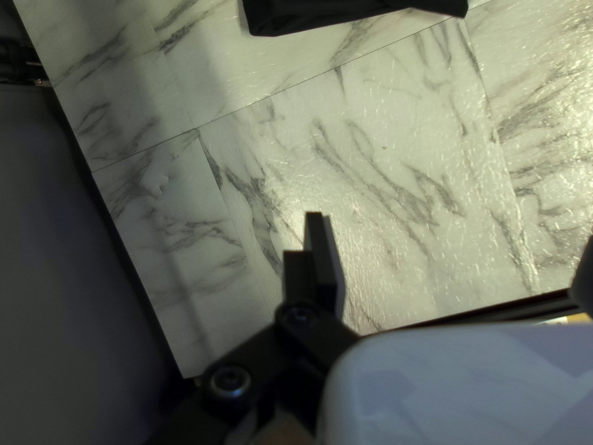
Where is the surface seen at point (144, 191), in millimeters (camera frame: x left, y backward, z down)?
(193, -553, -39)

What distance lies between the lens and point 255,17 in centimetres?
47.6

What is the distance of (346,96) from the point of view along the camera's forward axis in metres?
0.486

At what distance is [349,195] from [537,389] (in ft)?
1.469

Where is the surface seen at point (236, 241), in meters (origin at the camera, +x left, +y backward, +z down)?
(0.075, -0.549, 0.024)

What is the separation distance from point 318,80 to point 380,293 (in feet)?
0.833

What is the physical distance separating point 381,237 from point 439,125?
0.444ft

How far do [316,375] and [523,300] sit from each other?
48.4 cm

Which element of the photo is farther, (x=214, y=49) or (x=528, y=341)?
(x=214, y=49)

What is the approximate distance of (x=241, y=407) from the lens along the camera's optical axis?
8.8 centimetres

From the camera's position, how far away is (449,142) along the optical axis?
48.1 centimetres

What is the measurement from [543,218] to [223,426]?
48.4 centimetres

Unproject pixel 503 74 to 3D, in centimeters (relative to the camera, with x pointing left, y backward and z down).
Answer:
(-20.3, -45.7, -14.5)

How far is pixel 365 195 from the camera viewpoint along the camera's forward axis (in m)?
0.509

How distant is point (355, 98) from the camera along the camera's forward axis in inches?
19.12

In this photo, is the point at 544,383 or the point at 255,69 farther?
the point at 255,69

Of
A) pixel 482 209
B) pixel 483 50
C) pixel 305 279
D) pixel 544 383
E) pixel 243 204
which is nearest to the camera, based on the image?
pixel 544 383

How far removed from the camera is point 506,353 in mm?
74

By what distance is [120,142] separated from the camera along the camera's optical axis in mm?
543

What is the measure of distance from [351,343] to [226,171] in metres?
0.457

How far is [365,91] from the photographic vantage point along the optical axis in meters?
0.482

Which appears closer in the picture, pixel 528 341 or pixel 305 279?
pixel 528 341

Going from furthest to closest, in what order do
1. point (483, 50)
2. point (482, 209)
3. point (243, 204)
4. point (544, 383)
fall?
point (243, 204) > point (482, 209) > point (483, 50) > point (544, 383)
